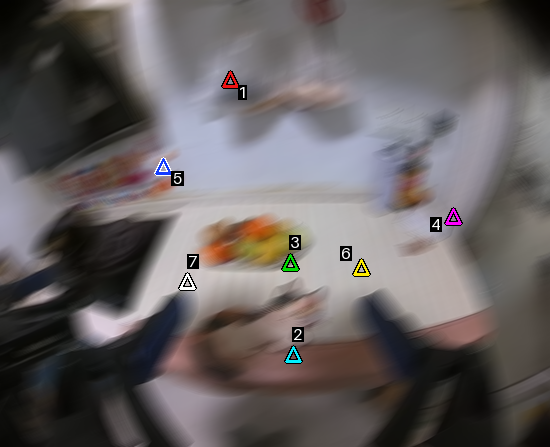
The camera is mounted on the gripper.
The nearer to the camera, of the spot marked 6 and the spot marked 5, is the spot marked 6.
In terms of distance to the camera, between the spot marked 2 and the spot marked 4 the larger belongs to the spot marked 4.
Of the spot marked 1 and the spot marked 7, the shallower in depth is the spot marked 1.
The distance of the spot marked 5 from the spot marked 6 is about 72.2 centimetres.
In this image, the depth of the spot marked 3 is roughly 55.3 centimetres.
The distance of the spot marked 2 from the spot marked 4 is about 72.2 centimetres.
